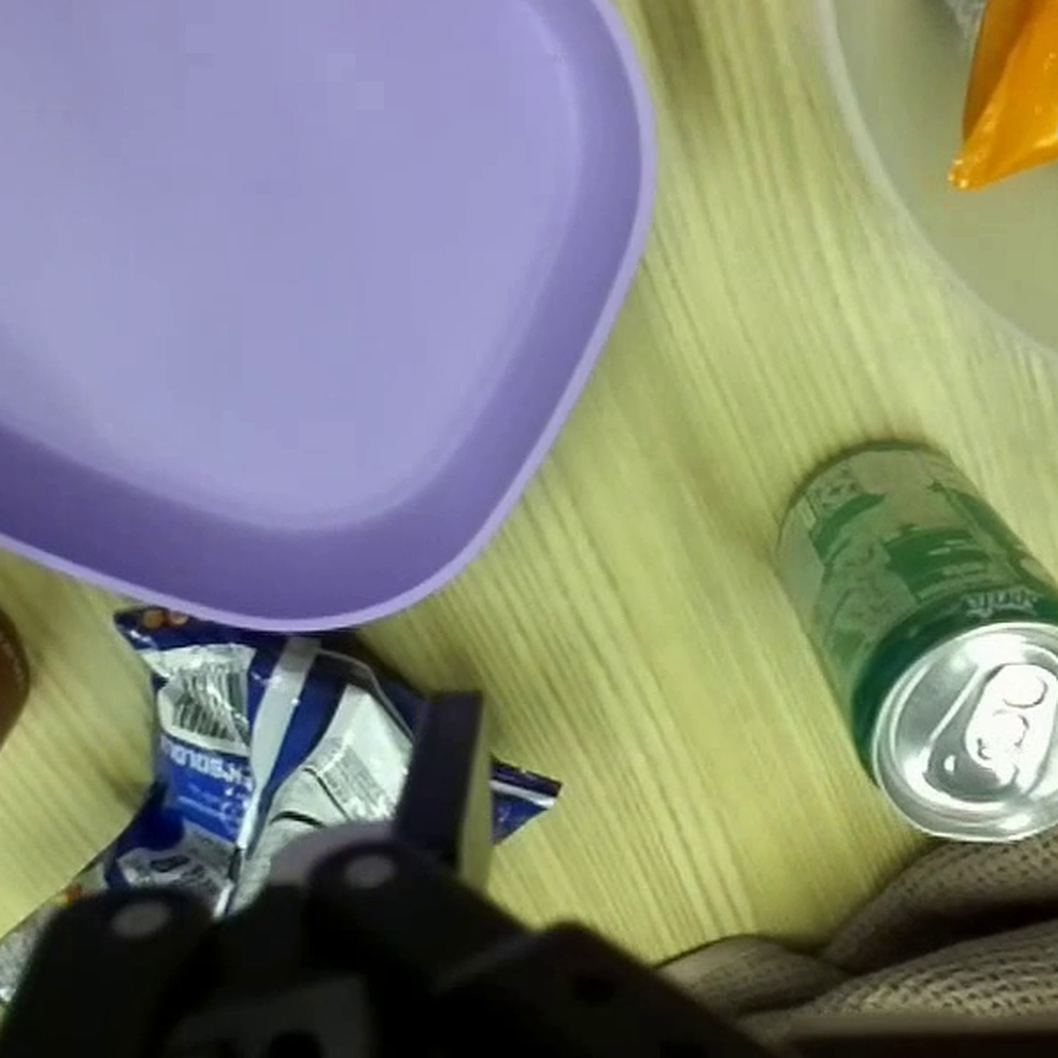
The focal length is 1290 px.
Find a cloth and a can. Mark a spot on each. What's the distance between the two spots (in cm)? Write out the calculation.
Cloth: at (1044, 949), depth ≈ 36.4 cm
Can: at (910, 586), depth ≈ 27.6 cm
Gap across the image ≈ 11.8 cm
Depth gap = 36.4 − 27.6 = 8.8 cm
Distance = √(gap across the image² + depth gap²) = √(11.8² + 8.8²) = 14.7 cm
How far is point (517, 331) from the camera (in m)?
0.324
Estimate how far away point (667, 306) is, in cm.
32.8
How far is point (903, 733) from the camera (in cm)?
26.6
